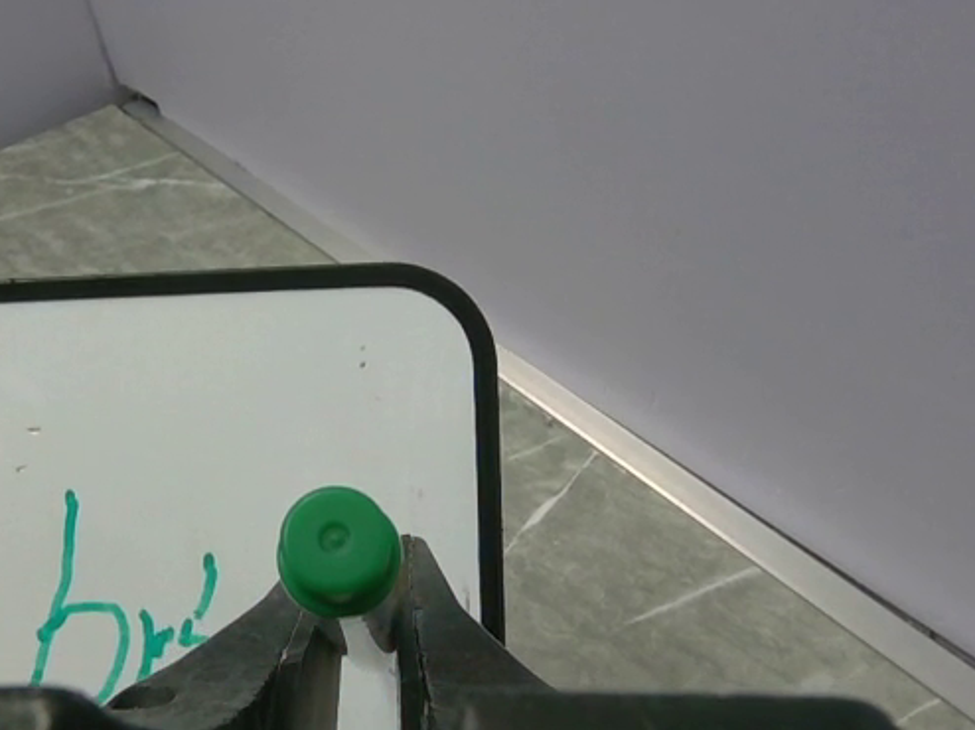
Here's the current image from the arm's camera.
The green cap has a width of 15 mm.
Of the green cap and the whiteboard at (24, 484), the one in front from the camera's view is the green cap.
